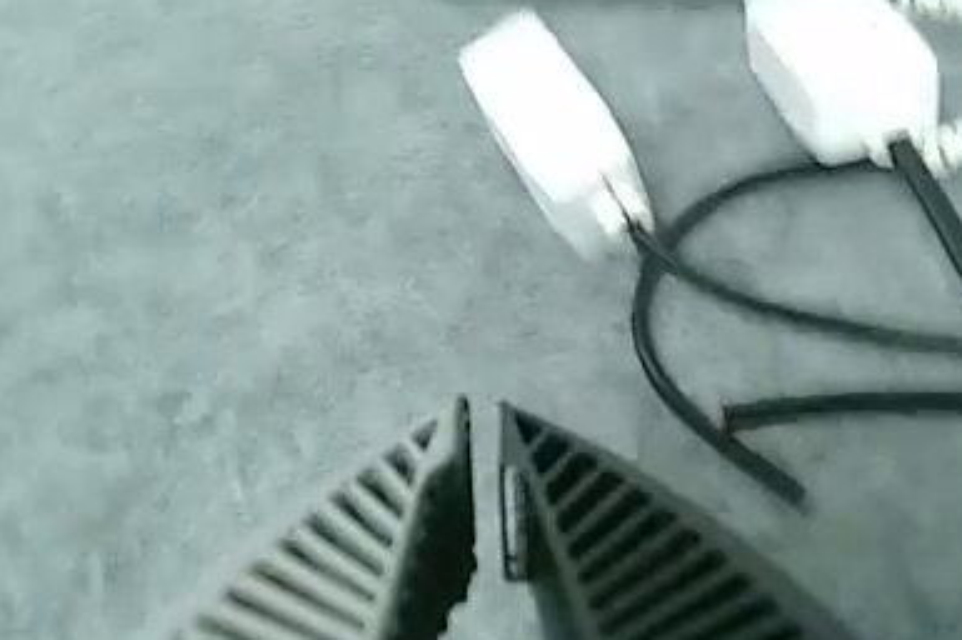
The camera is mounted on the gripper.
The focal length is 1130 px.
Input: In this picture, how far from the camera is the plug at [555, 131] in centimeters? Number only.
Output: 24.4
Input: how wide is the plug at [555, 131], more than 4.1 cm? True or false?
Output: False.
